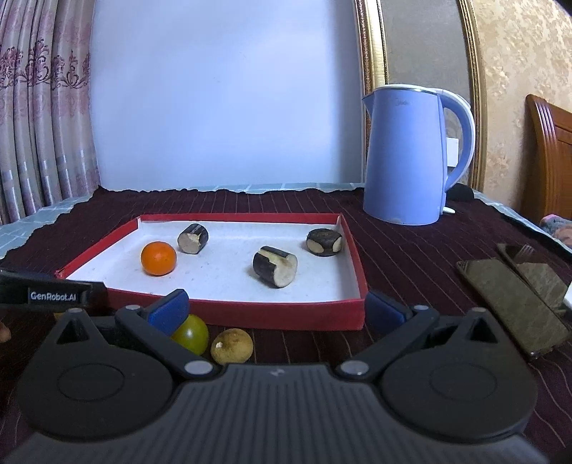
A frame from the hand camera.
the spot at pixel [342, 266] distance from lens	11.5 inches
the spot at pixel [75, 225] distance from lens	18.7 inches
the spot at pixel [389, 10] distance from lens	22.1 inches
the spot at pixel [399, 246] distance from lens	13.2 inches
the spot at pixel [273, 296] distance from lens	9.9 inches
